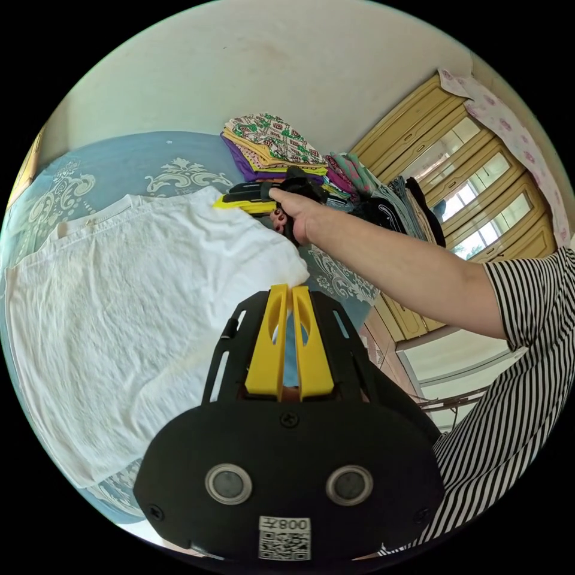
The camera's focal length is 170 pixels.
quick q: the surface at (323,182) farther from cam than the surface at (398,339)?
no
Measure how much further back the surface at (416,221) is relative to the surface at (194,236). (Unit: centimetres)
That's about 28.5 centimeters.
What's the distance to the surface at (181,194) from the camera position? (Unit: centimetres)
Its depth is about 28.2 centimeters.
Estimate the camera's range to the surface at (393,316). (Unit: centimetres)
Close to 137.2 centimeters.
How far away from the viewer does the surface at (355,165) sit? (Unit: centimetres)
The surface at (355,165) sits about 77.7 centimeters away.
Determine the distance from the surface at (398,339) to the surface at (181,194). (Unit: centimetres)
Around 185.2 centimeters, point to point.
